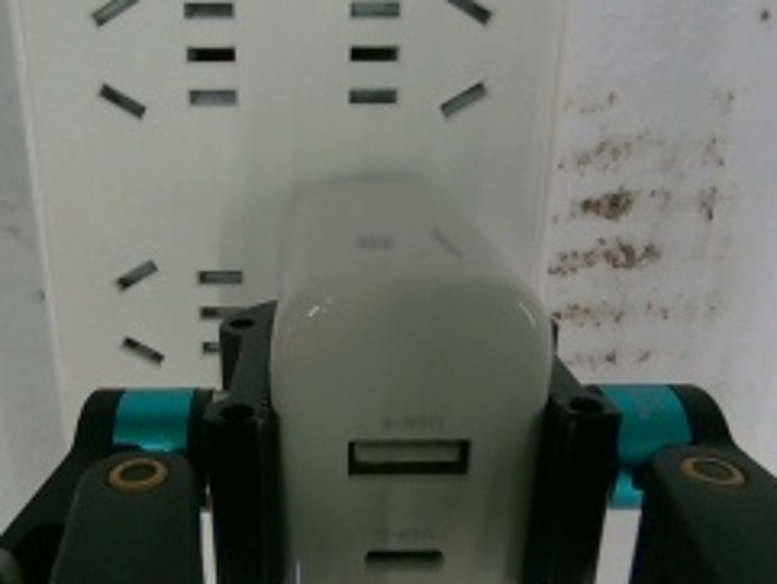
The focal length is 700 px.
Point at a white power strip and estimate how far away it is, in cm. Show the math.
Position in the image: (256, 66)
Opposite edges: (33, 172), (546, 172)
Apparent span = 546 − 33 = 513 px
Actual span ≈ 8.3 cm
Distance = focal length × actual span ÷ apparent span = 700 × 8.3 ÷ 513 = 11.3 cm
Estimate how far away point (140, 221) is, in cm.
11.6
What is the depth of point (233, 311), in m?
0.121
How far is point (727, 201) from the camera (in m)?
0.144
